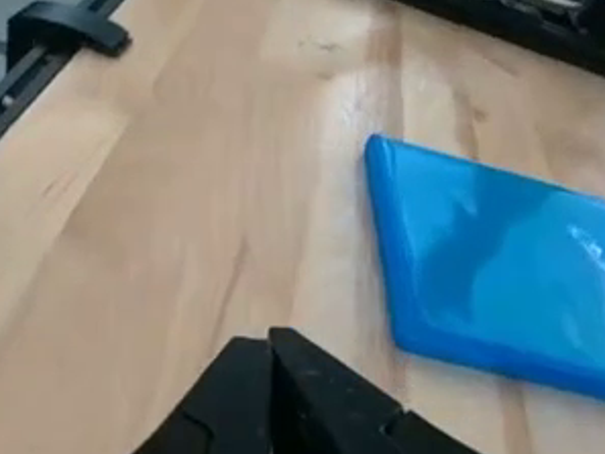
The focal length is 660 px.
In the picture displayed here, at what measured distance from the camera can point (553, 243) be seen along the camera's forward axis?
13.15 inches

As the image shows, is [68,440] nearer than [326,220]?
Yes

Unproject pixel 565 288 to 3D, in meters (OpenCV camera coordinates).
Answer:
(0.114, 0.027, 0.310)

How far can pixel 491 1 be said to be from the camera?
1.808 ft

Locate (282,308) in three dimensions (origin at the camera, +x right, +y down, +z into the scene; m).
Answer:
(-0.009, 0.031, 0.253)

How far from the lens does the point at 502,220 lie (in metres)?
0.333

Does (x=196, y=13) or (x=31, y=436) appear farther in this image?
(x=196, y=13)

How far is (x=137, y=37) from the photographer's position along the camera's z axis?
36.9cm

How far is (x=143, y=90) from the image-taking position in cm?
33.1

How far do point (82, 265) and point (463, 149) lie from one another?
24.9 cm

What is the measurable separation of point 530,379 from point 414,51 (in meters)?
0.280

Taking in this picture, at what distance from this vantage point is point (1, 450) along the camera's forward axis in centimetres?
17.2

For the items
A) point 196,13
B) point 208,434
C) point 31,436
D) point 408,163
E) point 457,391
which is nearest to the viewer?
point 208,434

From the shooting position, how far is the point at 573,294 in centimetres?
30.9

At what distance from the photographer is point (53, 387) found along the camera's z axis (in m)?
0.192

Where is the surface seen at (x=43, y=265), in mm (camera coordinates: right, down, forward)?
(-93, 14, 225)

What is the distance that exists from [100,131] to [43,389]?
140 millimetres

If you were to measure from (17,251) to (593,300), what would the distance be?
0.806 ft

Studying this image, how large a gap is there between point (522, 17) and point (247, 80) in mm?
284

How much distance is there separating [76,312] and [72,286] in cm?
1.2

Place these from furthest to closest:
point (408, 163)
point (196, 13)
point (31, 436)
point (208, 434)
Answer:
point (196, 13)
point (408, 163)
point (31, 436)
point (208, 434)

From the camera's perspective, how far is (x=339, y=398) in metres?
0.079
